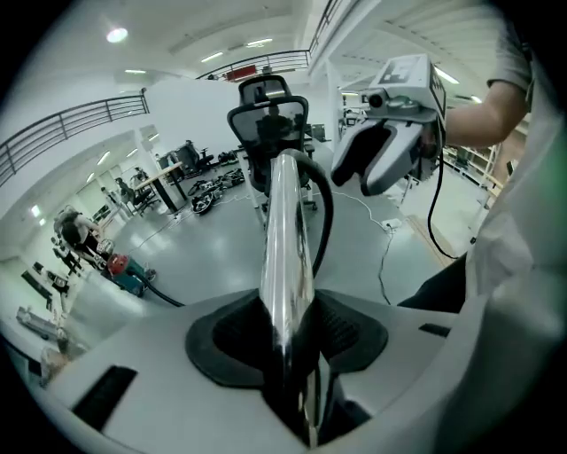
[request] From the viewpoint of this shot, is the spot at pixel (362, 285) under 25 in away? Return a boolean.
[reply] false
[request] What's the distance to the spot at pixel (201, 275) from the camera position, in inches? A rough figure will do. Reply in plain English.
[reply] Roughly 43 in from the viewpoint.
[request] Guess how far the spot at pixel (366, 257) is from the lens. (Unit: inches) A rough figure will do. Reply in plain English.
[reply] 38 in, roughly.
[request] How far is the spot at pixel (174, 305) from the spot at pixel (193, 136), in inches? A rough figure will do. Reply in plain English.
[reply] My estimate is 193 in.
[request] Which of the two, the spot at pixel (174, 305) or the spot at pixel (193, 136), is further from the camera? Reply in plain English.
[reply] It's the spot at pixel (193, 136).
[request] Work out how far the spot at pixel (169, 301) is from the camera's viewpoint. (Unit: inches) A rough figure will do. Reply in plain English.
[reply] That's 34 in.
